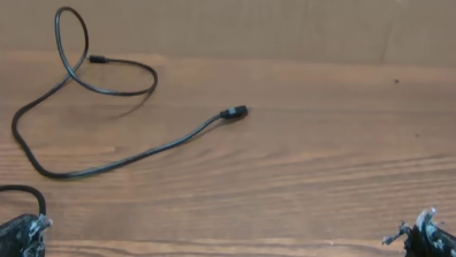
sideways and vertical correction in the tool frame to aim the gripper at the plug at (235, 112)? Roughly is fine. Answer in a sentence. To line the gripper up with the plug at (235, 112) in its own frame, it should move 1 cm right and 13 cm down.
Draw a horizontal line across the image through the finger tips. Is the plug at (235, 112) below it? No.
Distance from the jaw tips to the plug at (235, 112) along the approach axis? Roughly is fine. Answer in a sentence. For the fingertips to be even with the plug at (235, 112), the arm must advance 33 cm.
